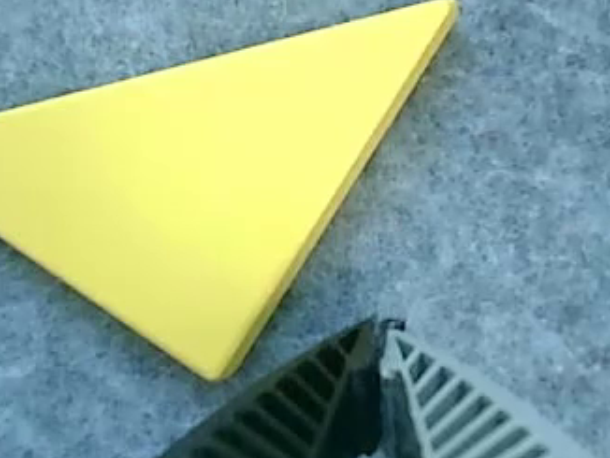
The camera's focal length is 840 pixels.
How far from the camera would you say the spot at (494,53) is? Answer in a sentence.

From the lens, the spot at (494,53) is about 5.0 inches away.

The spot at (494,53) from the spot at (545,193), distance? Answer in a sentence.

The distance of the spot at (494,53) from the spot at (545,193) is about 0.9 inches.

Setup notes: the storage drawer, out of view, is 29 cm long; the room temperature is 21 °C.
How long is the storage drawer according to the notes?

The storage drawer is 29 cm long.

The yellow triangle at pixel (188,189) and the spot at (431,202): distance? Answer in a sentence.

Measured in 3D, the distance from the yellow triangle at pixel (188,189) to the spot at (431,202) is 1.4 inches.

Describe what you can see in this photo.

A flat, bright yellow triangular piece lies on a mottled blue-grey surface that looks like felt or carpet, with its left side cut off by the edge of the photo. At the bottom, two ribbed gripper fingers, one dark and one lighter grey, point up into view with their tips together.

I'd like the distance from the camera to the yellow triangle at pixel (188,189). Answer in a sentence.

From the viewpoint of this photo, the yellow triangle at pixel (188,189) is 5.0 inches away.

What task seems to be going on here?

Possibly picking up or placing a shape piece

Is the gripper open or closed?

Closed, or very nearly so

